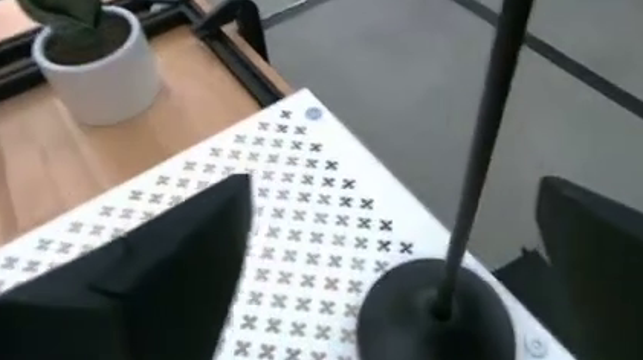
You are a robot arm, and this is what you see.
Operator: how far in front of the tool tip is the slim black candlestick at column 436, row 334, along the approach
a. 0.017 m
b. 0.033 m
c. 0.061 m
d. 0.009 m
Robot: c
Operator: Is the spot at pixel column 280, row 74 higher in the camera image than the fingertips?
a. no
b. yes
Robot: b
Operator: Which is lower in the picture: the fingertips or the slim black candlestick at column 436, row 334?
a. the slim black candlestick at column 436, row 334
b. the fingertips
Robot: a
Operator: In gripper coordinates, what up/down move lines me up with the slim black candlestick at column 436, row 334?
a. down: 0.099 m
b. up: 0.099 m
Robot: a
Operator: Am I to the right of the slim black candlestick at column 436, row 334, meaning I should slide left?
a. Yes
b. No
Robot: b
